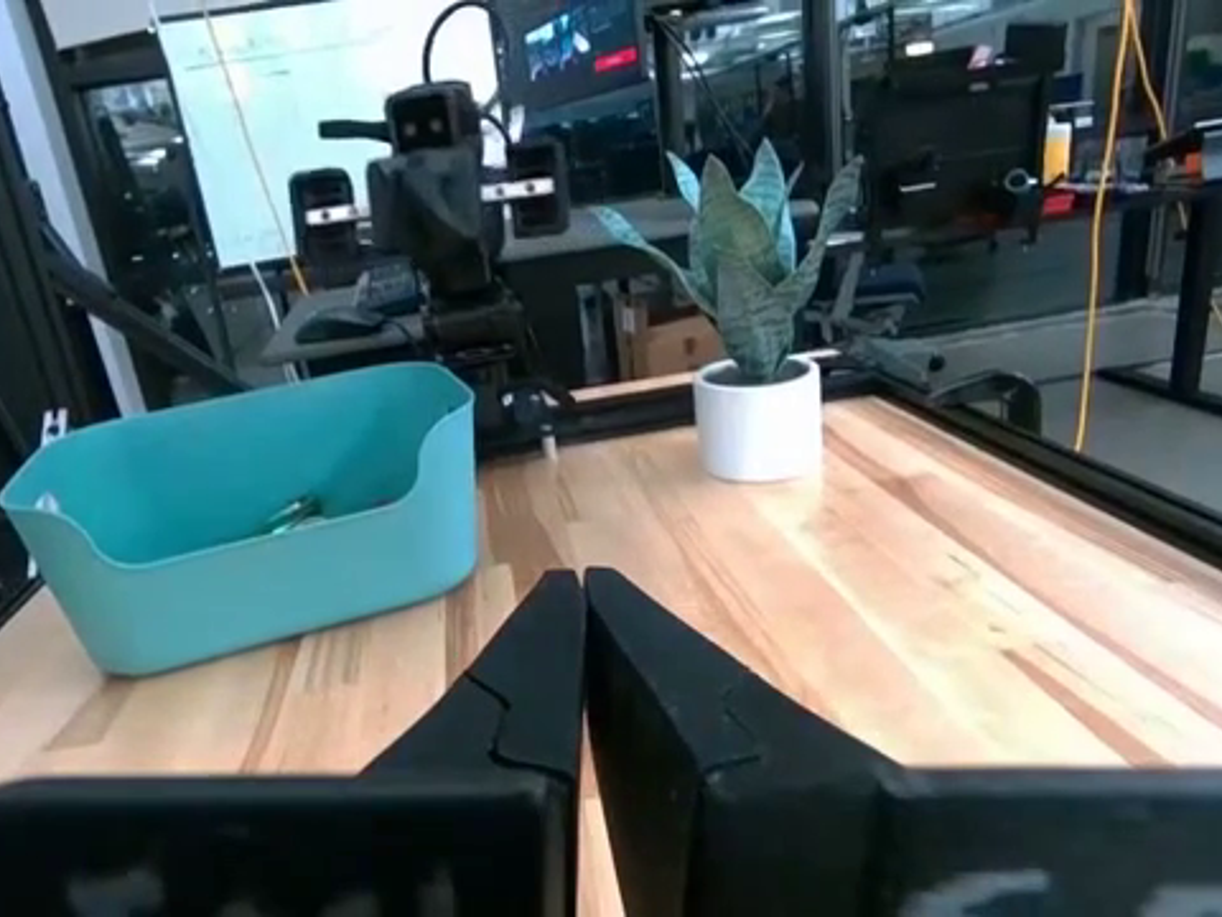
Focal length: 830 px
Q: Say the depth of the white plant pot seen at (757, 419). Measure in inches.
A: Around 23.7 inches
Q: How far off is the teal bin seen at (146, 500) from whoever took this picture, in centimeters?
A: Around 59.1 centimeters
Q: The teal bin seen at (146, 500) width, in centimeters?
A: Around 25.2 centimeters
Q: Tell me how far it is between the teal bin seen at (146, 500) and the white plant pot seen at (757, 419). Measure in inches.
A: Around 17.6 inches
